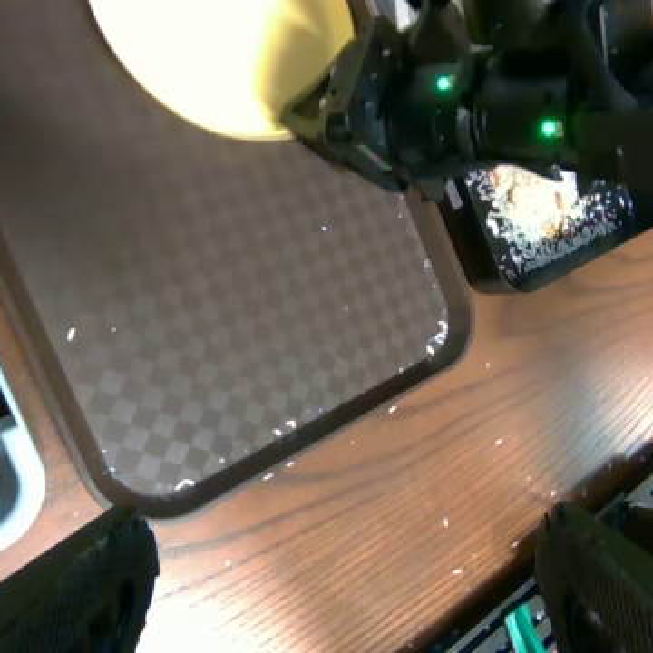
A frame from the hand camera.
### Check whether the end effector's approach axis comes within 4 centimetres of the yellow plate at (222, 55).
nope

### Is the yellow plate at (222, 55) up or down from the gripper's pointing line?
You'd move up.

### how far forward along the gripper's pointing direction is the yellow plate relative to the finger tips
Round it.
About 36 centimetres along the axis.

